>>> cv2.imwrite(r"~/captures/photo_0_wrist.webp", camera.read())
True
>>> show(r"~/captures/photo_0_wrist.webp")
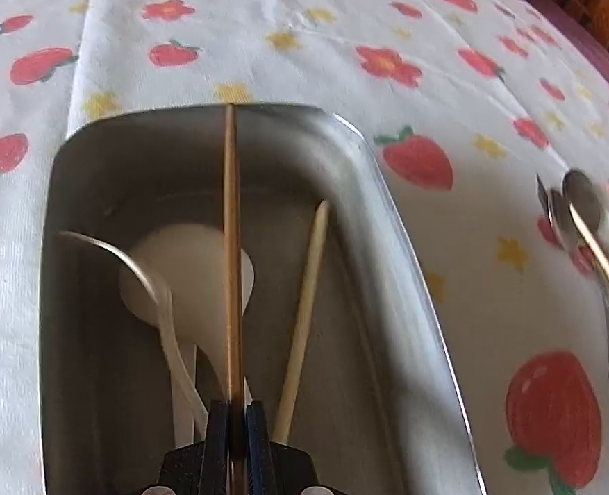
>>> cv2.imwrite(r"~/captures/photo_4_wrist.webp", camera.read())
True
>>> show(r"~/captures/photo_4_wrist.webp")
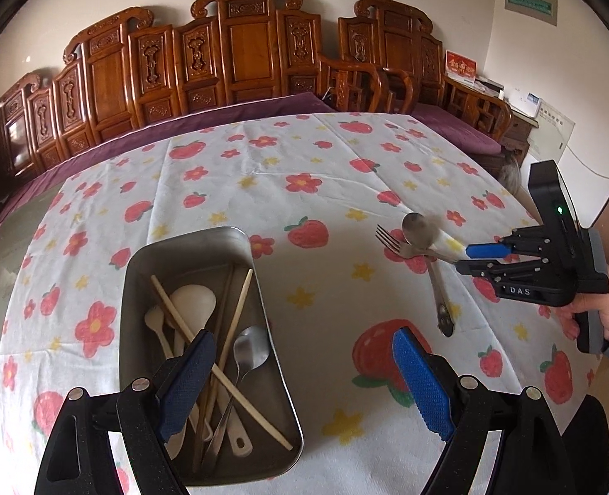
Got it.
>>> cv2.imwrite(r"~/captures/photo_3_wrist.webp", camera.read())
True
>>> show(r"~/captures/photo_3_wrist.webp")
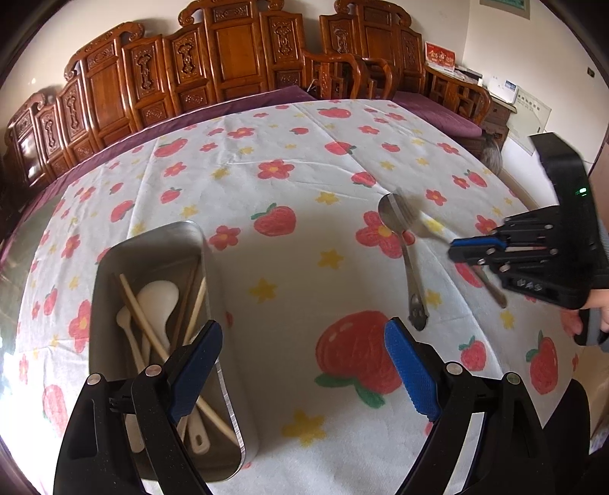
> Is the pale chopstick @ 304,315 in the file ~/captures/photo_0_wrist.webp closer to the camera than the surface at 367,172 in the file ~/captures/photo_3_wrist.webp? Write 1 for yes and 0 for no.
1
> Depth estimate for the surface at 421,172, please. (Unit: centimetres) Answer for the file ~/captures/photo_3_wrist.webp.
33.3 centimeters
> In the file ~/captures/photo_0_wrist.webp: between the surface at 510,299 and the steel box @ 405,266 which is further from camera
the surface at 510,299
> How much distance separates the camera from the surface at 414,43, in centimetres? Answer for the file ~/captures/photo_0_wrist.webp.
35.4 centimeters
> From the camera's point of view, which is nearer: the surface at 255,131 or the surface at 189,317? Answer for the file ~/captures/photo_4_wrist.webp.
the surface at 189,317
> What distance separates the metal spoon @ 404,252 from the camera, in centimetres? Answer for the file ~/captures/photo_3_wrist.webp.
23.8 centimeters
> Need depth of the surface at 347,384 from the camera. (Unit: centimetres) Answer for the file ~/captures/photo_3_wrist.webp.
16.4 centimeters
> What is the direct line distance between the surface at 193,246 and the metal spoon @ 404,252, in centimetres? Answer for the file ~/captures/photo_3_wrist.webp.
22.0 centimeters
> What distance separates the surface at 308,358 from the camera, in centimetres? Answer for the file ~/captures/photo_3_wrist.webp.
17.8 centimeters
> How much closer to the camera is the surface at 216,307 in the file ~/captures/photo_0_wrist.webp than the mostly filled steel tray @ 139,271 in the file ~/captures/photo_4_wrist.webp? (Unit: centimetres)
5.4 centimeters
